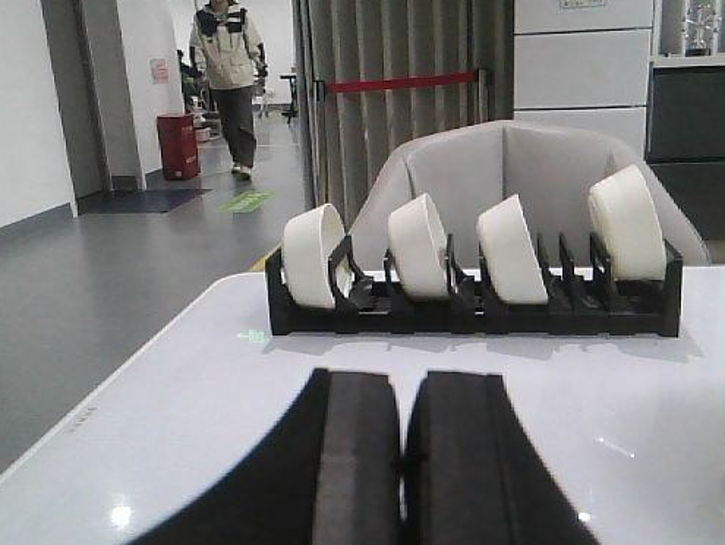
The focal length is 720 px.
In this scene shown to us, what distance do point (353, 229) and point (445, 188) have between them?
16.1 cm

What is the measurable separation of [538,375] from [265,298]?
1.202ft

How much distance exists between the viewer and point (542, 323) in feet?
2.274

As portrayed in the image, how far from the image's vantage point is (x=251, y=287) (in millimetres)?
900

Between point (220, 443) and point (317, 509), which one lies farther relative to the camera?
point (220, 443)

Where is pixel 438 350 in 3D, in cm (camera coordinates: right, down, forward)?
(7.3, 7.5, 68.1)

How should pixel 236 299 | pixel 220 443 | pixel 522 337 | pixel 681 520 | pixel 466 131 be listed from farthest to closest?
pixel 466 131 → pixel 236 299 → pixel 522 337 → pixel 220 443 → pixel 681 520

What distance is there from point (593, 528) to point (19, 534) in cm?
34.7

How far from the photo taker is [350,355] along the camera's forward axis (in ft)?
2.239

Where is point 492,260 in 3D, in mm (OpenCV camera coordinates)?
(126, -12, 689)

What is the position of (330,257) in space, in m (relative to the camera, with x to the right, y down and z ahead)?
(-0.033, -0.016, 0.737)

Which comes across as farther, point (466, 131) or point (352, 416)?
point (466, 131)

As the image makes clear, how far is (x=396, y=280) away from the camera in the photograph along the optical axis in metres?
0.788

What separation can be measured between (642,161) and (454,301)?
0.444m

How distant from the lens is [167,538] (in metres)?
0.074

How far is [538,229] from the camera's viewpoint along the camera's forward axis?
40.39 inches

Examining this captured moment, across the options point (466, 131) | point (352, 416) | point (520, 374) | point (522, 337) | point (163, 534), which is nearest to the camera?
point (163, 534)

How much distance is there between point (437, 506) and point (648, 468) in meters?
0.443

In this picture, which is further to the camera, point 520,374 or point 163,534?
point 520,374

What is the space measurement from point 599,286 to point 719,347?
0.444 feet

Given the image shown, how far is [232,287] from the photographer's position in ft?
2.967

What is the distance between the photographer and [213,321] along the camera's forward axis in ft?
2.607

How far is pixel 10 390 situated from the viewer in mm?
2594
